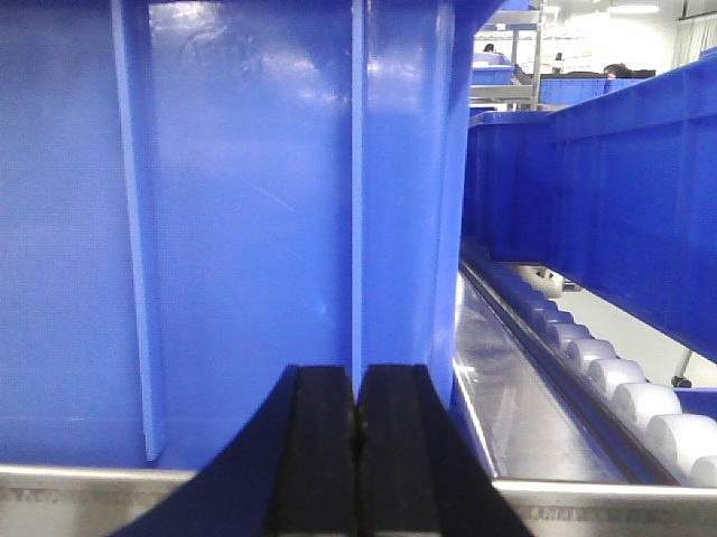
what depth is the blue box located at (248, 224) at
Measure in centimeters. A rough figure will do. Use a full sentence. The distance from the camera to the blue box located at (248, 224) is 19 cm.
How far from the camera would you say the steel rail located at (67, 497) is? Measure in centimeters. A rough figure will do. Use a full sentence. The depth of the steel rail located at (67, 497) is 20 cm.
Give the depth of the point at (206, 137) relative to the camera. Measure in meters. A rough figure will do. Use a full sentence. Seen from the camera, the point at (206, 137) lies at a depth of 0.18 m.
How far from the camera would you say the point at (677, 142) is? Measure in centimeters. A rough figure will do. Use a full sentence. The point at (677, 142) is at a depth of 34 cm.
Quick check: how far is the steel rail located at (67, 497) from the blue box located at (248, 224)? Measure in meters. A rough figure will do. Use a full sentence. The vector from the steel rail located at (67, 497) to the blue box located at (248, 224) has a length of 0.12 m.
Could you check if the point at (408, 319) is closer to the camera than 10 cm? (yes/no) no
